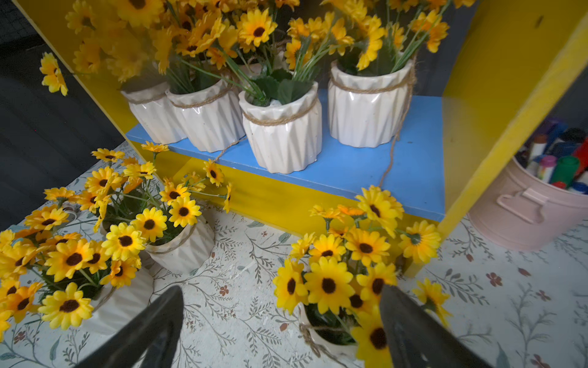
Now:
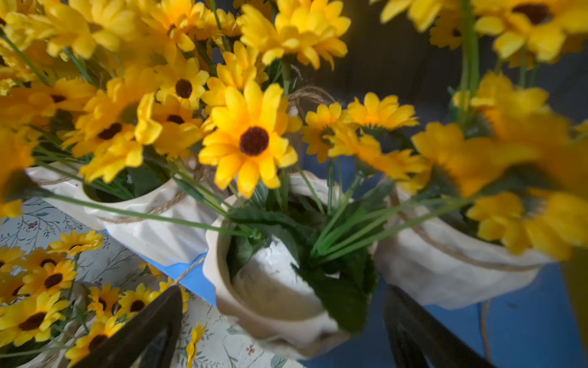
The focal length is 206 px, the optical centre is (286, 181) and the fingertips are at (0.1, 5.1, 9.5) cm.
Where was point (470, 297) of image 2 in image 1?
[374, 124]
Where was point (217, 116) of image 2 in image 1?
[245, 25]
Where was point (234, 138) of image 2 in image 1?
[251, 32]
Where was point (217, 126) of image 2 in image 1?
[244, 28]
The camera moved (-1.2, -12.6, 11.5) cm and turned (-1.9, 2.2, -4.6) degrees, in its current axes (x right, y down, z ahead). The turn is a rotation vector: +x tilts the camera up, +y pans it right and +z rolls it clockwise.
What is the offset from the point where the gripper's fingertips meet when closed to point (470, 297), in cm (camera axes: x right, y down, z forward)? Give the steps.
In image 1: (374, 124)
Lens distortion: small, but non-square pixels can throw off triangulation
Depth ≈ 12.6 cm
Right of the camera ≈ 11.3 cm
Down from the camera ≈ 6.6 cm
Offset = (right, down, depth) - fingertips = (11.3, 6.6, 12.6) - (0.1, 5.1, 9.5) = (11.2, 1.5, 3.1) cm
Between the fingers? no
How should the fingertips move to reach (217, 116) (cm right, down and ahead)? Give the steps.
In image 1: (245, 25)
Lens distortion: small, but non-square pixels can throw off triangulation
Depth ≈ 7.7 cm
Right of the camera ≈ -2.5 cm
Down from the camera ≈ -2.2 cm
Offset = (right, down, depth) - fingertips = (-2.5, -2.2, 7.7) - (0.1, 5.1, 9.5) = (-2.6, -7.3, -1.8) cm
Between the fingers? no
